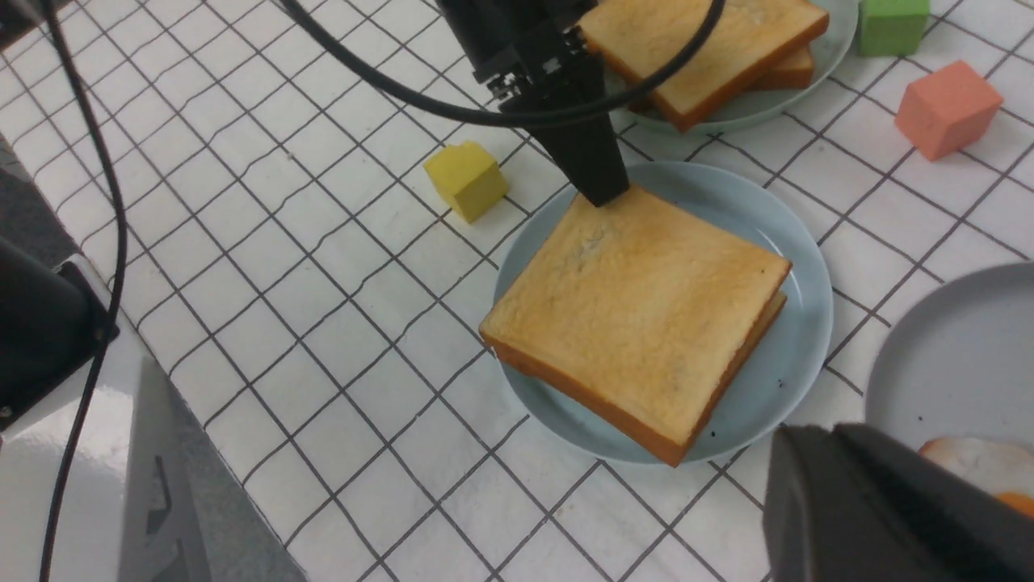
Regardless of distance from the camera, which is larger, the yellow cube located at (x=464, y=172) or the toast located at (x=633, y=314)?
toast
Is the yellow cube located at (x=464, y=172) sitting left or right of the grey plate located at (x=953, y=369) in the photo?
left
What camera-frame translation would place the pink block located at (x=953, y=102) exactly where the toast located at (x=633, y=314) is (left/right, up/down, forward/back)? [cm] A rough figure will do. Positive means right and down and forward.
[-18, +12, -2]
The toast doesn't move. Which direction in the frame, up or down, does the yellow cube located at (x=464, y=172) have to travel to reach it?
down
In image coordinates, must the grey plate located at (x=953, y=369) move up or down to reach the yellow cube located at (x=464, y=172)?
up
